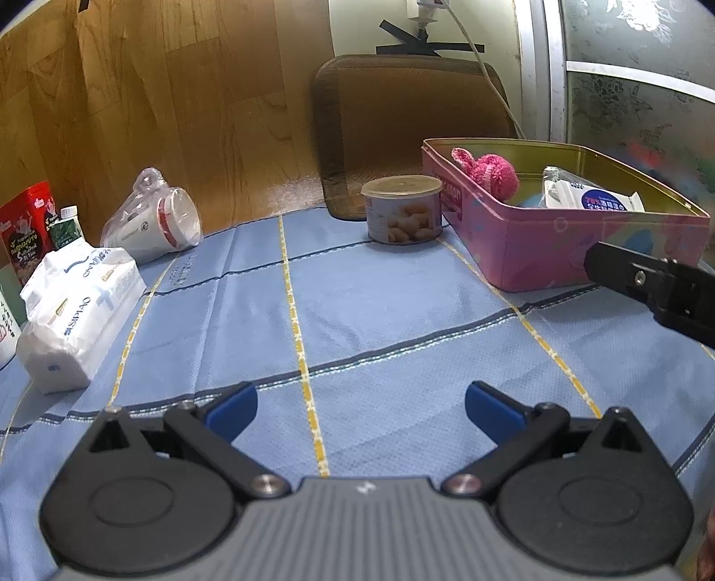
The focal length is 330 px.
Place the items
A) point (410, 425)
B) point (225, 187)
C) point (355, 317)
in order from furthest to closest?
point (225, 187) → point (355, 317) → point (410, 425)

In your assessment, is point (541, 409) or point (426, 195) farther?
point (426, 195)

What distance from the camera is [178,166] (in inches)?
17.32

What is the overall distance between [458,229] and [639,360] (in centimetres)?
22.1

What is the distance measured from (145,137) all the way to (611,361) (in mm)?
636

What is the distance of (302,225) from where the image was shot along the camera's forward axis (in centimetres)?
41.9

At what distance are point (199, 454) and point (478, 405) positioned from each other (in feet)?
0.321

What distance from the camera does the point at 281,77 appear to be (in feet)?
1.387

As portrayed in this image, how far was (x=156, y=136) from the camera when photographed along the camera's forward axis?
39.9 cm

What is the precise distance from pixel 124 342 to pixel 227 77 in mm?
415

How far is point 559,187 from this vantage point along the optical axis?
0.282 m

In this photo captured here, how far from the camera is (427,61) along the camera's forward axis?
0.457 meters

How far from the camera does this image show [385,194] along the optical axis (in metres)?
0.310

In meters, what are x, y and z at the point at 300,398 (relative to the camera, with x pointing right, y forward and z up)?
(-0.038, 0.188, -0.054)

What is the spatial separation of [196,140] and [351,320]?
420 millimetres

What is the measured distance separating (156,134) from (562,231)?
1.829 feet

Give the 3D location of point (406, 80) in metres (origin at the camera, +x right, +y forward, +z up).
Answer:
(0.069, 0.457, 0.375)

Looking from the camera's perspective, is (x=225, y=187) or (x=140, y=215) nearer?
(x=140, y=215)

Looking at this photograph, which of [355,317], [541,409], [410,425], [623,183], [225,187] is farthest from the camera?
[225,187]

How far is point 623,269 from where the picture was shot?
11.4 cm

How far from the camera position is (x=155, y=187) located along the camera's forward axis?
40.3 cm

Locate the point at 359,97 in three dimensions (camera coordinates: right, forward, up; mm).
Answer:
(-10, 456, 333)

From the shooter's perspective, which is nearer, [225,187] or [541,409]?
[541,409]
